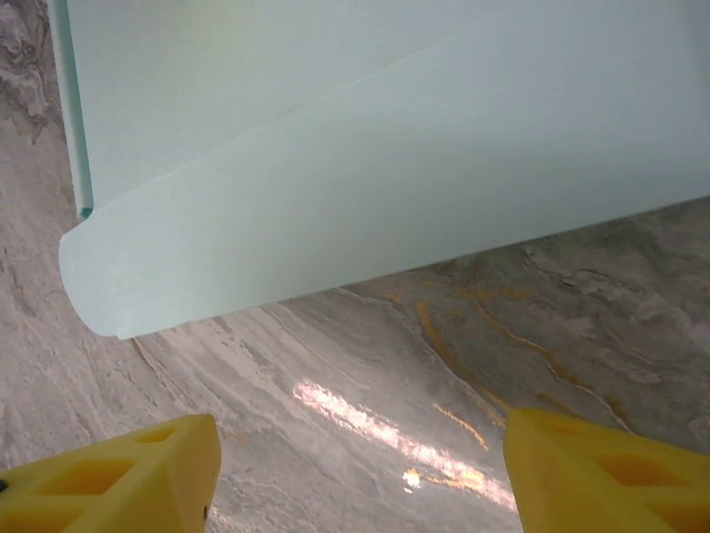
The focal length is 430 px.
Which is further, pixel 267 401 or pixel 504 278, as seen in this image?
pixel 267 401

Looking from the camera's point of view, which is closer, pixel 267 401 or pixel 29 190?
pixel 267 401

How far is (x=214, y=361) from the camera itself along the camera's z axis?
0.539 feet

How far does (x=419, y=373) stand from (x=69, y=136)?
0.132 meters

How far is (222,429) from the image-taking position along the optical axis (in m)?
0.163

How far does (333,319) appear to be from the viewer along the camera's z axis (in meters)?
0.139

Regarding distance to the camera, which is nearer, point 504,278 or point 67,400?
point 504,278

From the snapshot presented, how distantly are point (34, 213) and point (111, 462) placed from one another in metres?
0.206

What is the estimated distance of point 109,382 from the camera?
196 millimetres

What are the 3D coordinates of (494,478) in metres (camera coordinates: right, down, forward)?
(0.037, 0.057, 0.117)

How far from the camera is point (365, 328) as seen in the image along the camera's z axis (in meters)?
0.134

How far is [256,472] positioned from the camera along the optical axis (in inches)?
6.13

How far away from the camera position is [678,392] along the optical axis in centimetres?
9.7

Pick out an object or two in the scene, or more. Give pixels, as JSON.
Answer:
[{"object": "card", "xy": [388, 144]}]

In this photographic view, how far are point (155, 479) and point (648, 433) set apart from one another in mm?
105

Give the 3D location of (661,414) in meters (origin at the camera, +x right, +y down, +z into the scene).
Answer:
(0.070, 0.034, 0.099)

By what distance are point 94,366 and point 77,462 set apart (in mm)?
151

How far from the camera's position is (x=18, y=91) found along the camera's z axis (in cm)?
22.9
